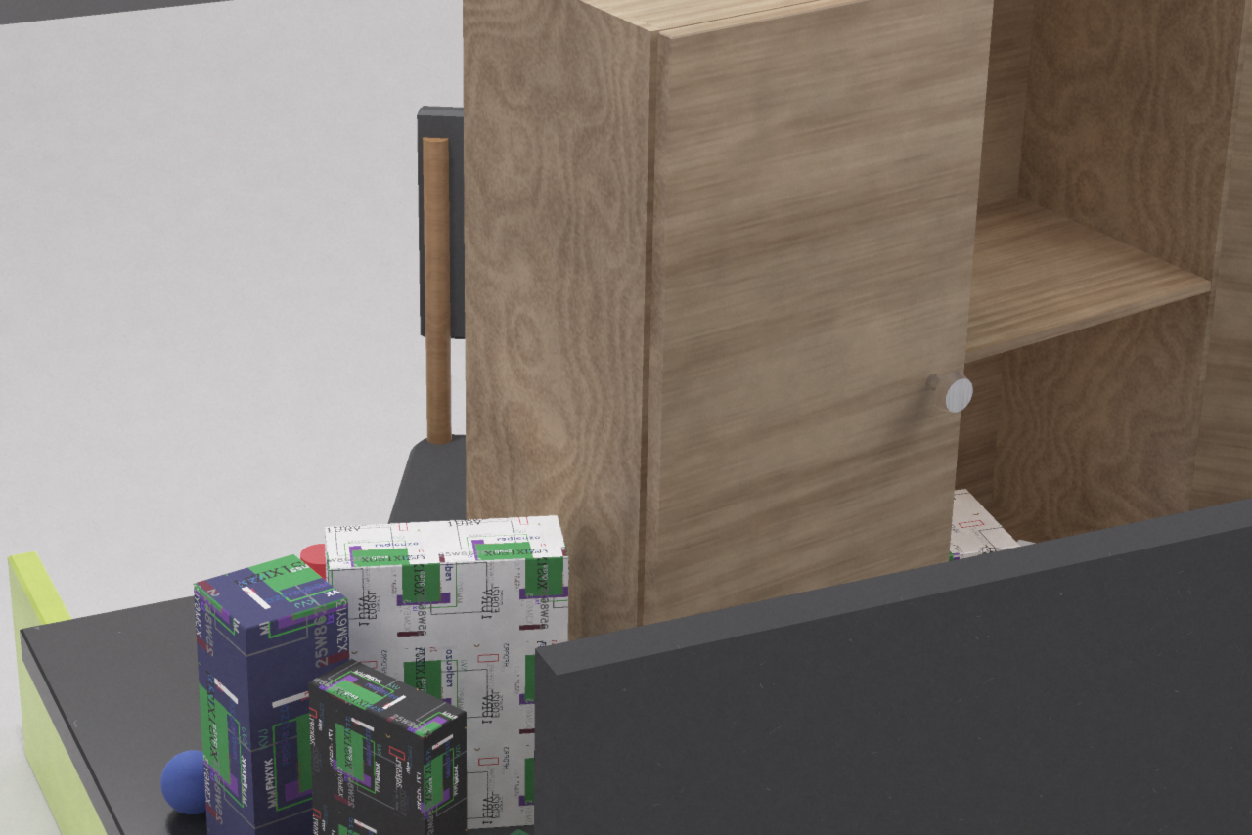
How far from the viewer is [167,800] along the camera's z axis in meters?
1.808

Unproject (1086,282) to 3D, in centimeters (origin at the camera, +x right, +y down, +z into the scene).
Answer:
(33.4, -9.8, 196.8)

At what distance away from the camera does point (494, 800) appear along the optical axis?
1.805 m

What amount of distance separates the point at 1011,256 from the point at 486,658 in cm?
53.1

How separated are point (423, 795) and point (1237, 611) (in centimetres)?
67.4

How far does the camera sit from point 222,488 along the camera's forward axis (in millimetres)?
3951

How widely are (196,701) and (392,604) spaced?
11.33 inches

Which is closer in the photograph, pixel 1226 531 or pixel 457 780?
pixel 1226 531

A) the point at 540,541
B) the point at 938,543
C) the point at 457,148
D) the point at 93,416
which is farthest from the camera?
the point at 93,416

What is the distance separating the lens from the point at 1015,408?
218.7cm

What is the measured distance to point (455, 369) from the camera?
4.346 m

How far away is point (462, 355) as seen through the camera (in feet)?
14.419

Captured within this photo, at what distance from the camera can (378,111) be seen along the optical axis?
547.1 cm

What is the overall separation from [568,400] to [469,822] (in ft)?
0.964

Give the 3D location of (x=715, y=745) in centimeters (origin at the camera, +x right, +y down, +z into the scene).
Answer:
(3.3, 12.0, 99.2)

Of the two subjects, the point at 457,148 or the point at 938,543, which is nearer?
the point at 938,543

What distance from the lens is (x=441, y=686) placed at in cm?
176.2
